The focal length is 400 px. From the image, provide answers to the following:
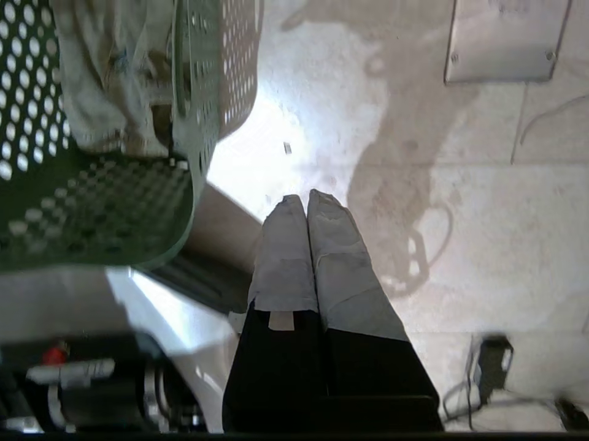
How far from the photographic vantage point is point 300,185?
2.168ft

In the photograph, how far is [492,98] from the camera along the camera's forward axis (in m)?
0.610

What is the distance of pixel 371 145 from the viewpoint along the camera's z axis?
636 mm

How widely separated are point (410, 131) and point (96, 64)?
1.540 feet

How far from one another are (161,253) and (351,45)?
0.412 m

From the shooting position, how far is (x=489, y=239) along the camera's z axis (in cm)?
70.5

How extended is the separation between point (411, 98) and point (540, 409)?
735 millimetres

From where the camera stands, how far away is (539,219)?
691 mm

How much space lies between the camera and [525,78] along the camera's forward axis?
0.598 metres

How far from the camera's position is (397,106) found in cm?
61.2

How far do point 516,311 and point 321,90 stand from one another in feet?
1.816

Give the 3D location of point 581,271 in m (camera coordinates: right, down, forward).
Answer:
(0.514, 0.092, 0.734)

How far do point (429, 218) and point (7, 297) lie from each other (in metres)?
0.621

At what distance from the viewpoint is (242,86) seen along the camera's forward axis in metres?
0.597

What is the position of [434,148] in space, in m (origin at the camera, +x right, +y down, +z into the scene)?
(0.220, -0.114, 0.639)

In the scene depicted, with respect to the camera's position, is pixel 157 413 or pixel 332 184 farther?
pixel 332 184

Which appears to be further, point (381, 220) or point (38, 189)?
point (381, 220)

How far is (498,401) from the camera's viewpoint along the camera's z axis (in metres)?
0.860

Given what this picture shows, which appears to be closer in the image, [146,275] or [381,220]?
[146,275]

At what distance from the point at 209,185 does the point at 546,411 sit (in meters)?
0.854

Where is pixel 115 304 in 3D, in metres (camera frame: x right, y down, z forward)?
(-0.207, 0.096, 0.446)
